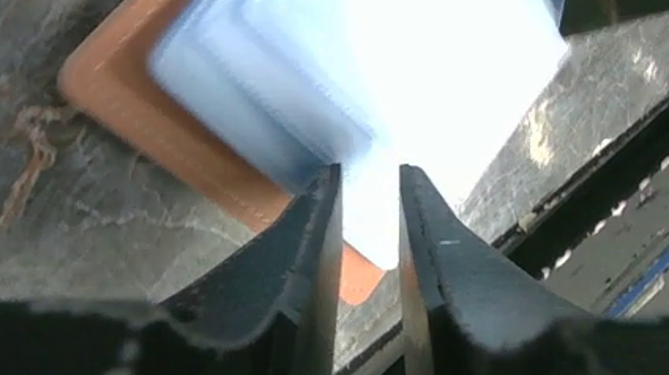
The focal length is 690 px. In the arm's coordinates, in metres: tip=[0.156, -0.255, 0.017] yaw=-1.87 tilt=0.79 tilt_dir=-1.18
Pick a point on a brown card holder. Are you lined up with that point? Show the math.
Brown card holder: at (108, 85)
Where the gripper would land if lowered vertically: (354, 171)
Gap right in the image ≈ -0.049 m
Gap up in the image ≈ 0.033 m
Image right, in the arm's axes = (cos(yaw), sin(yaw)) = (cos(-1.87), sin(-1.87)) = (-0.295, -0.956)
Image up, in the arm's axes = (-sin(yaw), cos(yaw)) = (0.956, -0.295)
Move = gap right × image right + gap up × image up = -0.049 × (-0.295, -0.956) + 0.033 × (0.956, -0.295) = (0.046, 0.037) m
Goal = tip + move = (0.156, -0.255) + (0.046, 0.037) = (0.202, -0.218) m
Distance to move = √(0.046² + 0.037²) = 0.059 m
Lined up (within 0.02 m)? 0.059 ≥ 0.02, so no
